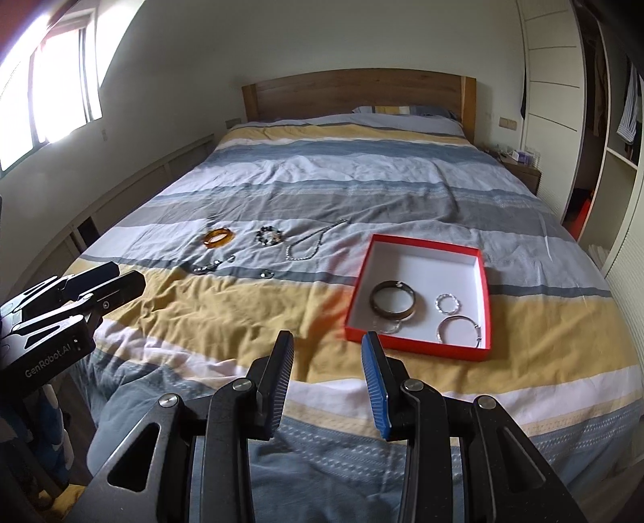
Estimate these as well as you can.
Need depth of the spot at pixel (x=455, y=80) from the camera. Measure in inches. Approximately 48.2 inches.
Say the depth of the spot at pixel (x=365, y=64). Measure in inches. Approximately 52.5 inches.
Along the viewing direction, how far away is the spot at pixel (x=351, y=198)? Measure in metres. Approximately 0.653 metres.
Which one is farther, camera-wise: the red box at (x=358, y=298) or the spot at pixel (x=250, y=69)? The spot at pixel (x=250, y=69).
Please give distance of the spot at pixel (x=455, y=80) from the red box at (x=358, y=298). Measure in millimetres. Approximately 1912 millimetres.
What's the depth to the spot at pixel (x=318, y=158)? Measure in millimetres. Approximately 982 millimetres.
